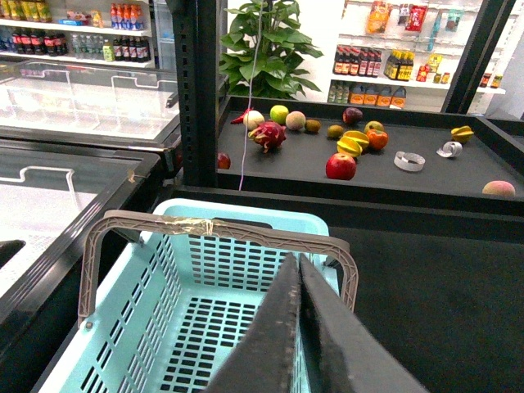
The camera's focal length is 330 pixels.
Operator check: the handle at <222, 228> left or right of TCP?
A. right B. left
B
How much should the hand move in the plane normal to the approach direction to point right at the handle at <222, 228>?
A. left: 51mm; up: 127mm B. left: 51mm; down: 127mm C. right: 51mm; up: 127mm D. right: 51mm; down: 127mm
B
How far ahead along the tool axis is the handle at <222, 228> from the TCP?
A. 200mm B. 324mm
A
